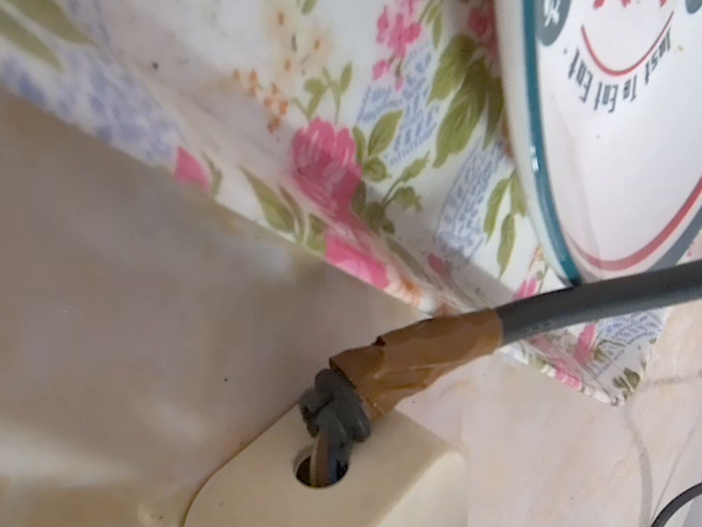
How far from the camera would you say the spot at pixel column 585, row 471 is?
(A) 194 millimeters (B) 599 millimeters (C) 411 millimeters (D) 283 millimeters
D
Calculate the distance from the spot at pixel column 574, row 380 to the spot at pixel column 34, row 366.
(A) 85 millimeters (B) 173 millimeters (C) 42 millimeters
B
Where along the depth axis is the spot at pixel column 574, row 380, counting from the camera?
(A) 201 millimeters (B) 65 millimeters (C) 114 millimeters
A
